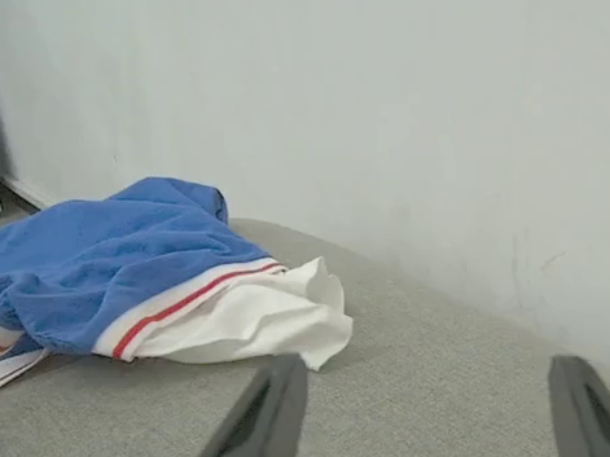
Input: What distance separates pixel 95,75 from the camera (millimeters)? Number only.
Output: 1142
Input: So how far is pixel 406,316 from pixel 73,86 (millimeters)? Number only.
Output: 969
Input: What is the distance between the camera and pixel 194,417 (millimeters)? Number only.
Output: 326
